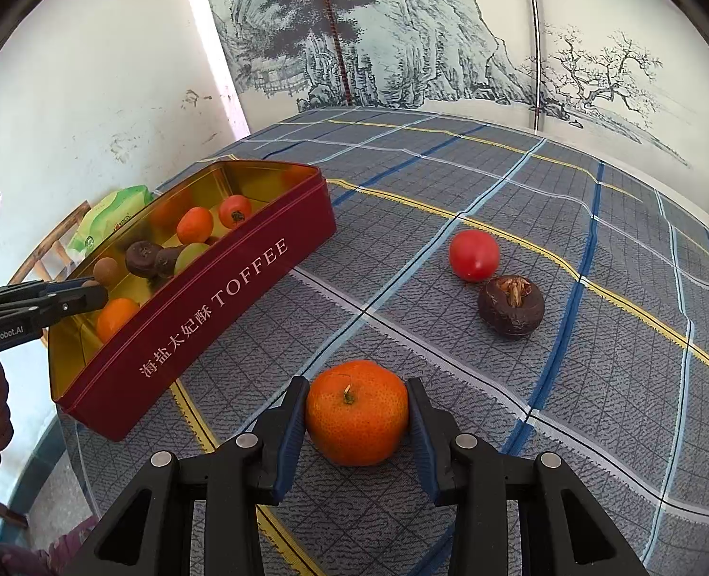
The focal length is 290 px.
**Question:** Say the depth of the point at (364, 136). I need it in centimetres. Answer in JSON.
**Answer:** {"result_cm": 40.5}

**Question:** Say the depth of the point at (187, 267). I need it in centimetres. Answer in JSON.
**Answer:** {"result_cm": 13.7}

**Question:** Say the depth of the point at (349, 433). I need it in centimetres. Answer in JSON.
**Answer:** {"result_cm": 9.0}

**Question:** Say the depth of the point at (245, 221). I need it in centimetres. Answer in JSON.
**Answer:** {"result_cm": 15.8}

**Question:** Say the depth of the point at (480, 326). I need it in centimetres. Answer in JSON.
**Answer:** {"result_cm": 14.4}

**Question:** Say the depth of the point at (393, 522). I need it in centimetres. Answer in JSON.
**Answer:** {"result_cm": 8.5}

